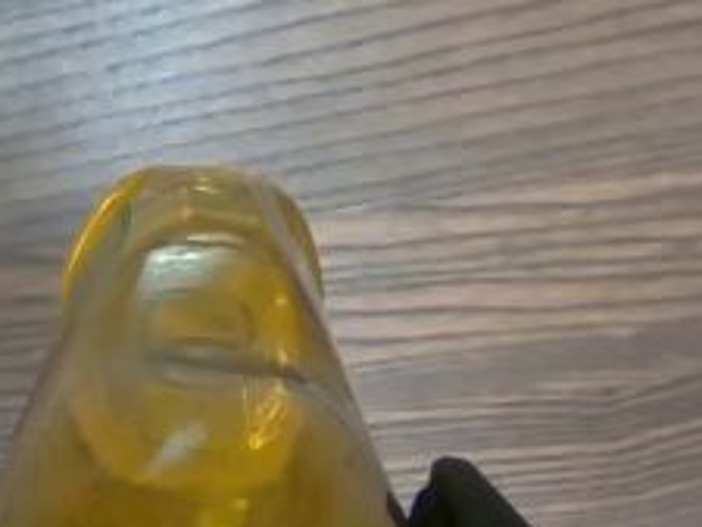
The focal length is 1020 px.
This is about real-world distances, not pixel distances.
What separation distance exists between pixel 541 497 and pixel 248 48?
18.7 cm

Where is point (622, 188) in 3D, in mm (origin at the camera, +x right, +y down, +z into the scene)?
(94, -28, 381)

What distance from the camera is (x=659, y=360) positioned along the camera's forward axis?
39.1 cm

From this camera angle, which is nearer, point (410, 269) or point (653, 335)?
point (410, 269)

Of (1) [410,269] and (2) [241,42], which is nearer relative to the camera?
(2) [241,42]

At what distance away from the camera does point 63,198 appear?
0.319m

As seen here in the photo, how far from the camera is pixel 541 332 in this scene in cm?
37.6

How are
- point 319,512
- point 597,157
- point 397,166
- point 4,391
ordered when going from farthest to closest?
1. point 597,157
2. point 397,166
3. point 4,391
4. point 319,512

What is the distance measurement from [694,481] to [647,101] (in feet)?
0.451

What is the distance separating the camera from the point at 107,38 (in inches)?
12.55

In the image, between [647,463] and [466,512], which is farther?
[647,463]

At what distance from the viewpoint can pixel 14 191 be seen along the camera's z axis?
1.029ft

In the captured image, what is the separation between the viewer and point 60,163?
0.318 metres

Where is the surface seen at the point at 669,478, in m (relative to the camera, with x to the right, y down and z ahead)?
(0.110, 0.075, 0.396)

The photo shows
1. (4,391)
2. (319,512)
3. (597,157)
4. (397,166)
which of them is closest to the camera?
(319,512)

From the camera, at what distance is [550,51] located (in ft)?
1.207

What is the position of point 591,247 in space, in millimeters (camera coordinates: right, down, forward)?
(82, -7, 379)

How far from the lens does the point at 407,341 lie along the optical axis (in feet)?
1.182

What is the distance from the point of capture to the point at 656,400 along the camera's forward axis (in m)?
0.392

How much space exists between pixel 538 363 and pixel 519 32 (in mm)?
116

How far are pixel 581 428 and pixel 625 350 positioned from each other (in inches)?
1.25

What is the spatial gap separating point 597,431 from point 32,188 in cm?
21.5
